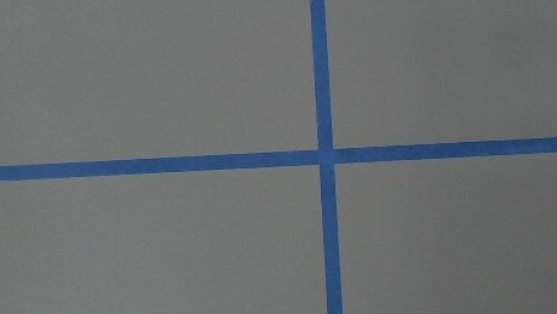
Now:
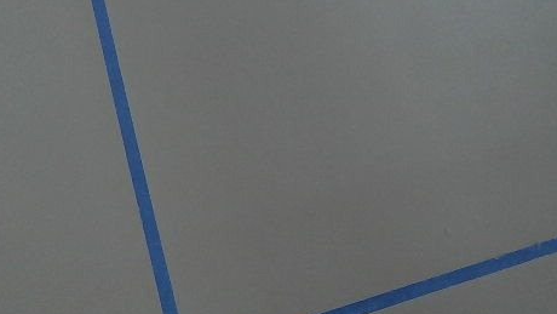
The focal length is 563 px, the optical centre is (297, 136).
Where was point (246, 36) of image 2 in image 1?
out of view
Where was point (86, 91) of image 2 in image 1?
out of view
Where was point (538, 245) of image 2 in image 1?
out of view
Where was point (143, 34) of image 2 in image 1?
out of view
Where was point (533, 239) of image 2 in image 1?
out of view
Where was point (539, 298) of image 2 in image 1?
out of view
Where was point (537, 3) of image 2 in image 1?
out of view
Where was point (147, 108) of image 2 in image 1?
out of view
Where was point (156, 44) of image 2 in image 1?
out of view
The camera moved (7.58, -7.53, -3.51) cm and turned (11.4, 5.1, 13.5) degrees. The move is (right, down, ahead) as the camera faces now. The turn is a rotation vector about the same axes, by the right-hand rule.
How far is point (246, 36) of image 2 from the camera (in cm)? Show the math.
In image 1: out of view, so can't triangulate
Estimated depth ≈ 44.4 cm
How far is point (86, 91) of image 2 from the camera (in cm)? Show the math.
In image 1: out of view, so can't triangulate
Estimated depth ≈ 42.7 cm
